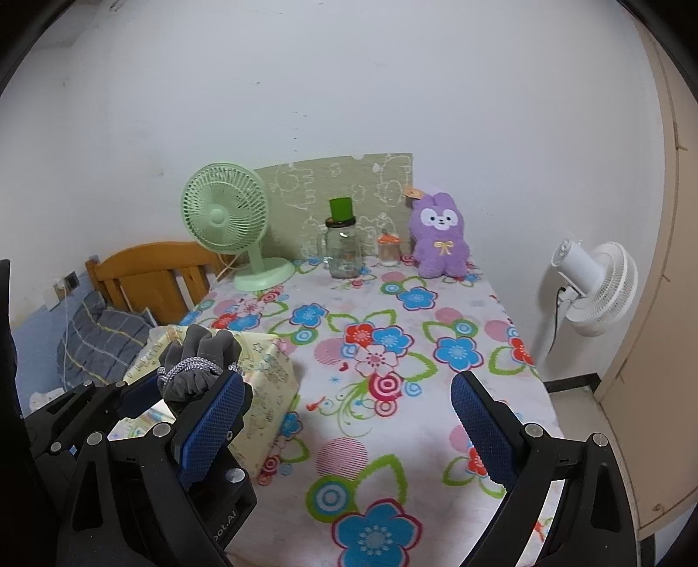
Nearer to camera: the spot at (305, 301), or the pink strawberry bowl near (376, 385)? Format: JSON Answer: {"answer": null}
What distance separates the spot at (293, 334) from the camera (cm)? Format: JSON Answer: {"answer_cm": 48}
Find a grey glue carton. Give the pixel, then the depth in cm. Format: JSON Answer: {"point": null, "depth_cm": null}
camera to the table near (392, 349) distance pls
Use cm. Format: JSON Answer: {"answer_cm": 42}
